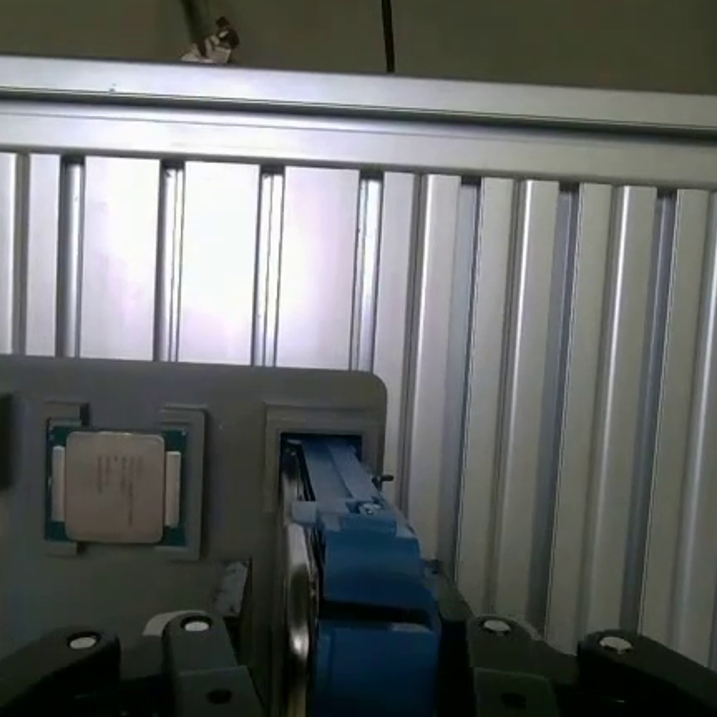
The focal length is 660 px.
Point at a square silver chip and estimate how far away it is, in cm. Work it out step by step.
Pixel: (115, 470)
Endpoints: (114, 432), (114, 543)
Apparent size = 543 - 432 = 111 px
Actual size: about 4.2 cm
Depth = focal length * actual size / apparent size = 660 * 4.2 / 111 = 25.0 cm
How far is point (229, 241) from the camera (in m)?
0.257
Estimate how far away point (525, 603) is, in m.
0.270
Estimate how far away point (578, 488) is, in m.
0.268
